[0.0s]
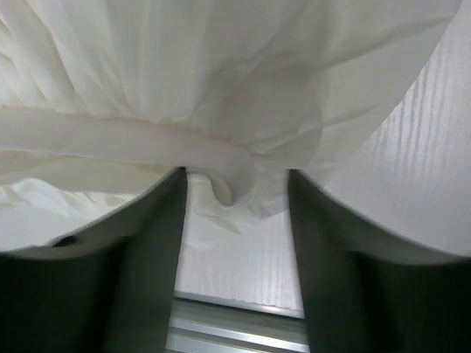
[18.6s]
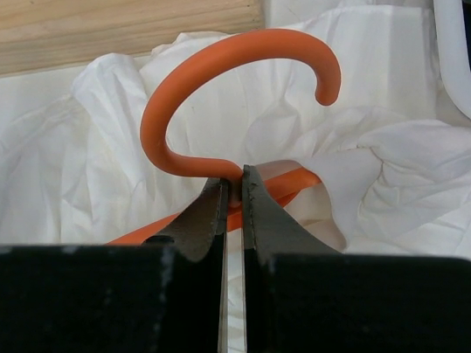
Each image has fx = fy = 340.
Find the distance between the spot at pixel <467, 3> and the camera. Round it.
17 cm

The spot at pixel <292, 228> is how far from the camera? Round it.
9 cm

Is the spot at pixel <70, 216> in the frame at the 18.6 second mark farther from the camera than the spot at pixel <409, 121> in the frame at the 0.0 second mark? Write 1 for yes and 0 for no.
1

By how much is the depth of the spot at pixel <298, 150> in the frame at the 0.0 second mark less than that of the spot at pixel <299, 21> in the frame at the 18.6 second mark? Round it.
8 cm

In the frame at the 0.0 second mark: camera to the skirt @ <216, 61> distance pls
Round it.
17 cm

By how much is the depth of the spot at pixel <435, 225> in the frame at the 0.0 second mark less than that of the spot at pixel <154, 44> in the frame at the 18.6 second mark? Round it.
6 cm

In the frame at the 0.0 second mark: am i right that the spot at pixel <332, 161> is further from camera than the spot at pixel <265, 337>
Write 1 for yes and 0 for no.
0

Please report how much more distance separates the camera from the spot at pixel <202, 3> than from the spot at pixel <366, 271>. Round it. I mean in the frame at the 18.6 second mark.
21 cm

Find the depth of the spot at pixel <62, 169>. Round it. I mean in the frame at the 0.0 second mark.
21 cm

